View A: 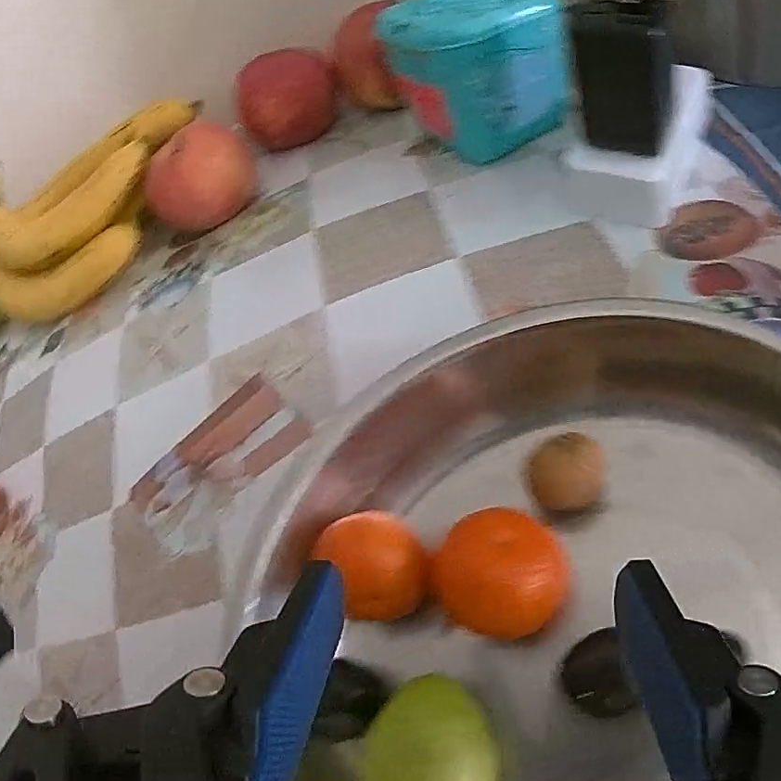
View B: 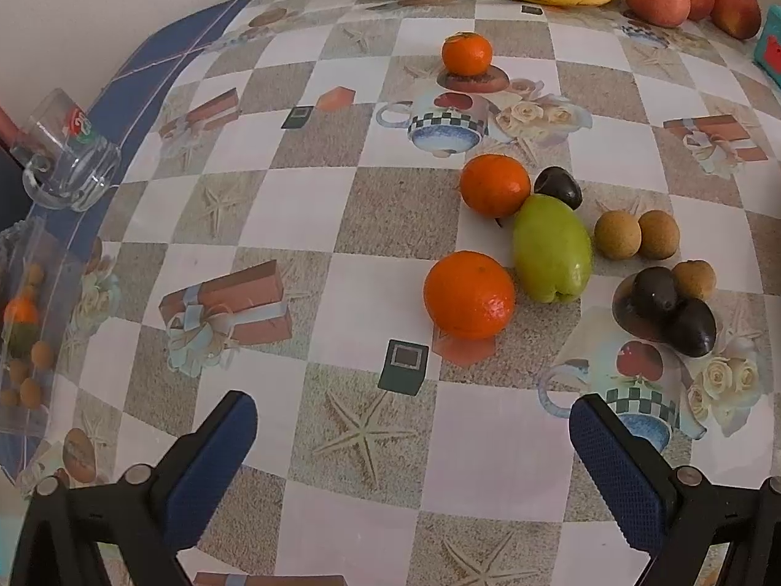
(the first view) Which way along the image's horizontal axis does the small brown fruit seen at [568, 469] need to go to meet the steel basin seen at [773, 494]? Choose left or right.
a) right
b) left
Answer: a)
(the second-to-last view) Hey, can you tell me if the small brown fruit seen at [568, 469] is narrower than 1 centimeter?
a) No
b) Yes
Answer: a)
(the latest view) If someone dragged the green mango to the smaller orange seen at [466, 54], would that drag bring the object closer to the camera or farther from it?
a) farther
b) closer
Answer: a)
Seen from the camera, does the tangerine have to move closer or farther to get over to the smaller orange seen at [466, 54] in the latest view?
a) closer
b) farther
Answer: b)
